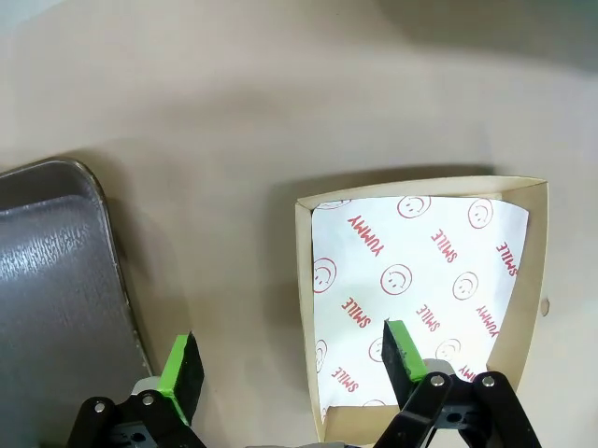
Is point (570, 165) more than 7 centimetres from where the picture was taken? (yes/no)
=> yes
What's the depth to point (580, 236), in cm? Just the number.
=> 18
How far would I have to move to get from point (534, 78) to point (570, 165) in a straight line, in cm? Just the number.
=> 6
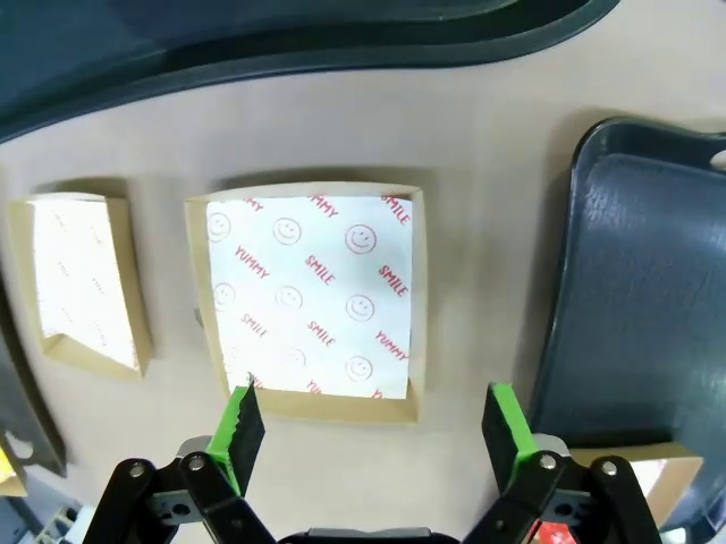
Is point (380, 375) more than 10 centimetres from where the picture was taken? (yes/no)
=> yes
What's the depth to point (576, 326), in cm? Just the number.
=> 23
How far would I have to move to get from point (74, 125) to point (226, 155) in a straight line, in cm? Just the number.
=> 14
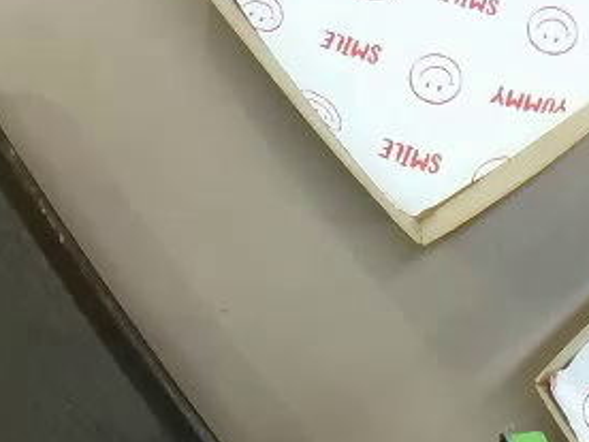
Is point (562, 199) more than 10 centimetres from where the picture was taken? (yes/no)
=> yes
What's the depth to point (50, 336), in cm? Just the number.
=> 25
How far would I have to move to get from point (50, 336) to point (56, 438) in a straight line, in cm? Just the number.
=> 3
